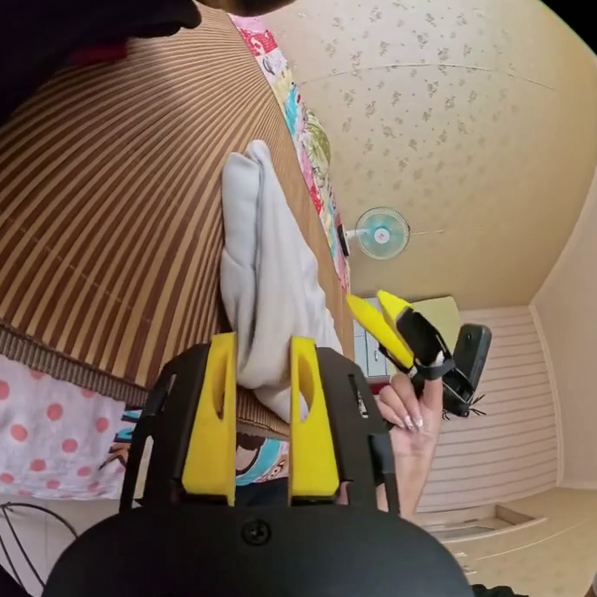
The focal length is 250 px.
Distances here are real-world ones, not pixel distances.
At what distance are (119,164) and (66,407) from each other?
17.1cm

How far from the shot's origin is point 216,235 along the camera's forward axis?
0.851 ft

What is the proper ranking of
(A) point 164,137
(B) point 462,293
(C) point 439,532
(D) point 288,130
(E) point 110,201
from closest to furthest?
(E) point 110,201, (A) point 164,137, (D) point 288,130, (C) point 439,532, (B) point 462,293

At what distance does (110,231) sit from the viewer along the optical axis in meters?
0.129

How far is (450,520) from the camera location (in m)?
1.707

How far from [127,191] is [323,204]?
1.282 metres

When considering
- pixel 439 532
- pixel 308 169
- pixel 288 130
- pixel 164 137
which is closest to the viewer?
pixel 164 137

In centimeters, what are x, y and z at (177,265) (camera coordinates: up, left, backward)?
(3.0, 10.0, -19.0)

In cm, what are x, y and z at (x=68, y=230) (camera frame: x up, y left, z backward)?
(4.6, 12.8, -9.9)

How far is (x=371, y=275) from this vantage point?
2681 millimetres

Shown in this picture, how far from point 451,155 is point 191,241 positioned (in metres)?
2.071

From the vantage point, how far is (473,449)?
2090 millimetres

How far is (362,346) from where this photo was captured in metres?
2.640

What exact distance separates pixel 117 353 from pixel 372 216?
1.926 metres

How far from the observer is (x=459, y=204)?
6.019 ft

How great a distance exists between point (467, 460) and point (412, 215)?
269.2 centimetres

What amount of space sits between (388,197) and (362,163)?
0.379 m

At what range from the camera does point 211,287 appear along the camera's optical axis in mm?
236

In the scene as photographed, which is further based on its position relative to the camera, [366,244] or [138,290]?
[366,244]

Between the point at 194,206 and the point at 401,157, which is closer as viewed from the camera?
the point at 194,206

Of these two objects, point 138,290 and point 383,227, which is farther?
point 383,227

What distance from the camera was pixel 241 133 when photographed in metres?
0.377

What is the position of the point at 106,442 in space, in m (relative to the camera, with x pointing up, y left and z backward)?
(-0.086, 0.119, -0.103)
